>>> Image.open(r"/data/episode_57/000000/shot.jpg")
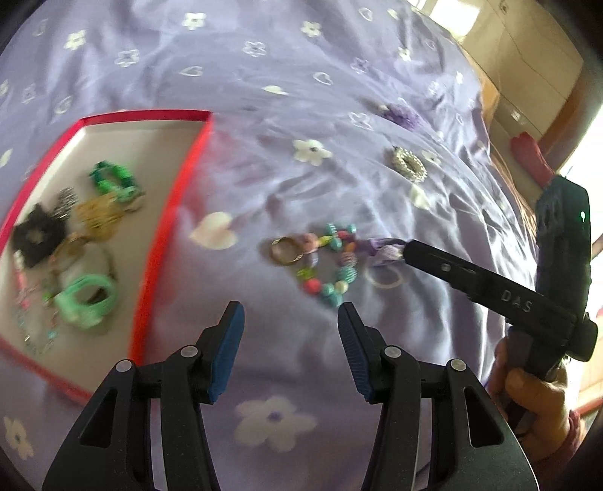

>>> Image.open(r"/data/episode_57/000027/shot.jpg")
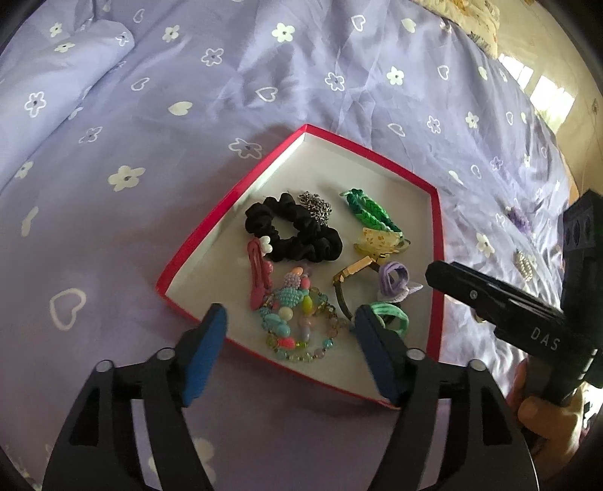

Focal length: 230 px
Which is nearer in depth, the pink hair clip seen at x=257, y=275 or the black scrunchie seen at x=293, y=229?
The pink hair clip.
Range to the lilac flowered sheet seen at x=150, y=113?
About 25.4 centimeters.
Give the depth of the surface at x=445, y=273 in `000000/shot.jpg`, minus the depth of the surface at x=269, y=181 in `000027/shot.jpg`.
-11.4 centimeters.
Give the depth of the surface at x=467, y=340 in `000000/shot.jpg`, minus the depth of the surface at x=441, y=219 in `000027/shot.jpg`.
-8.1 centimeters.
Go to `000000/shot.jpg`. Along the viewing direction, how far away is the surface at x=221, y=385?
About 7.0 centimeters.
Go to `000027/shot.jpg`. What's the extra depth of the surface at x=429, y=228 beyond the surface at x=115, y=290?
About 11.7 centimeters.
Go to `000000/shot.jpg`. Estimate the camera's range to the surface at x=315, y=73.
About 35.8 centimeters.
